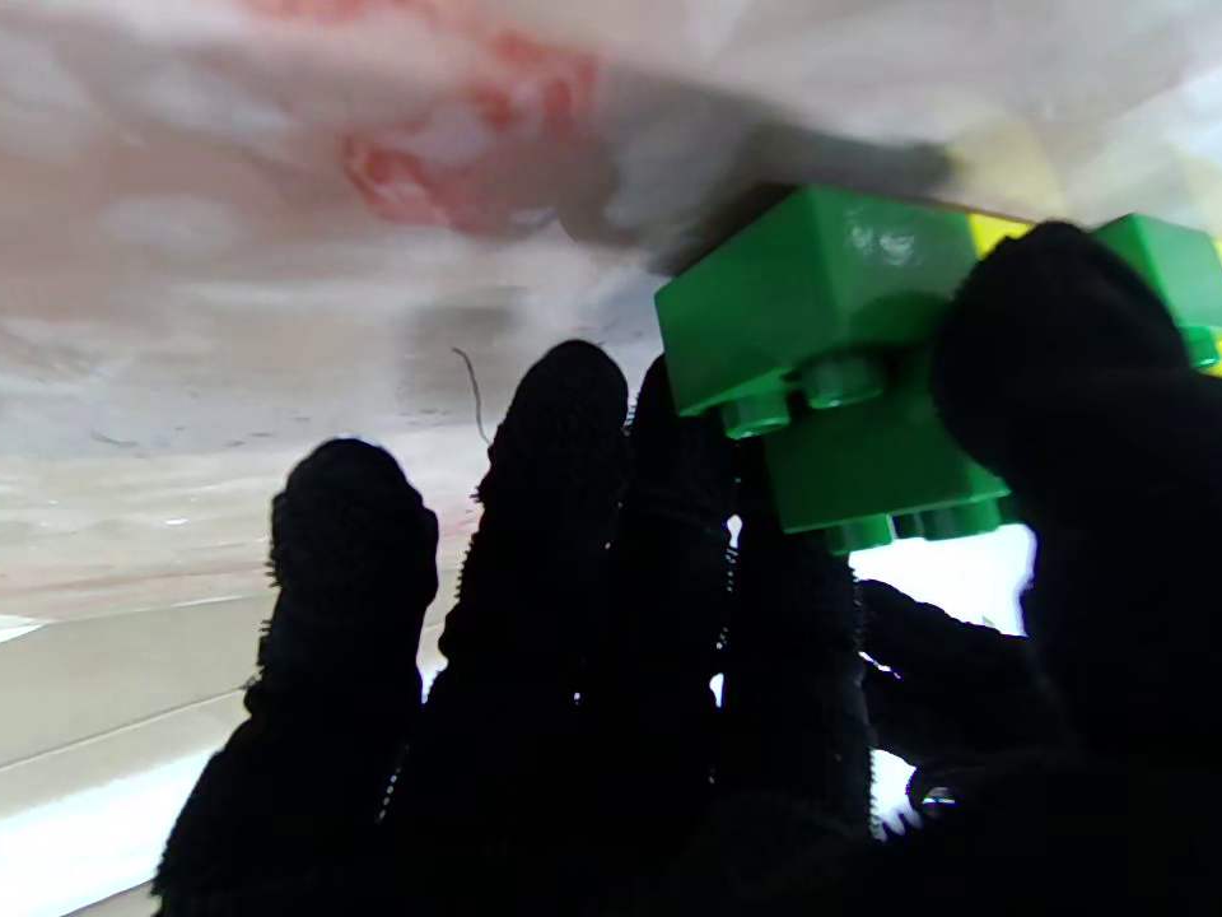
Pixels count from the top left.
Longest visible extent of the green plastic toy brick seen at (817, 294)? I need it in mm. Digits only.
Answer: 43
What's the minimum gripper opening that fits around the green plastic toy brick seen at (817, 294)? I need it in mm. Digits only.
Answer: 25
how far away is the green plastic toy brick seen at (817, 294) from the camera in this shot
I need it in mm. Digits only.
Answer: 79
